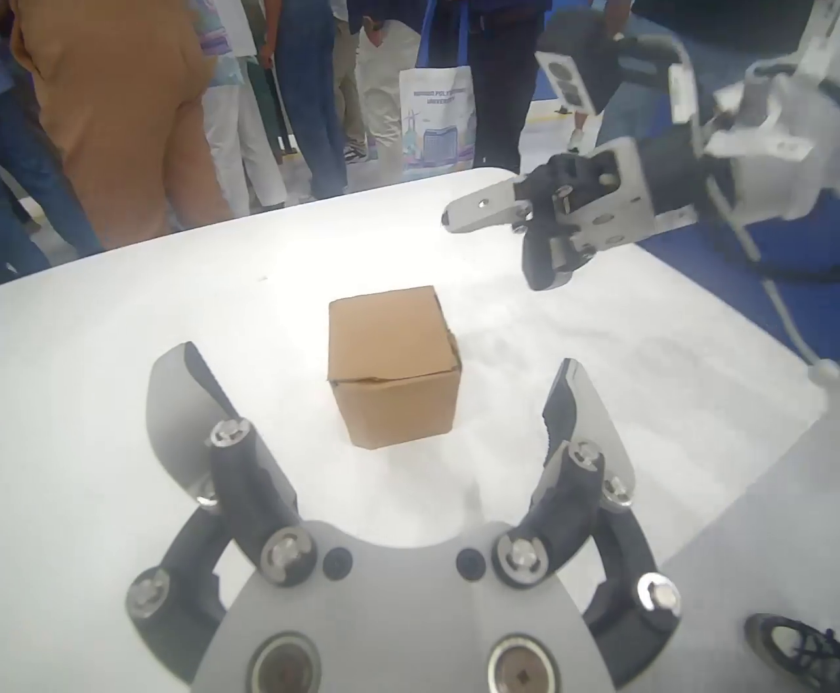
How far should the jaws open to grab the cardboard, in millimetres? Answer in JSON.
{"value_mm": 81}

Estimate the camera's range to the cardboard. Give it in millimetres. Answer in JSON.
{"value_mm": 194}

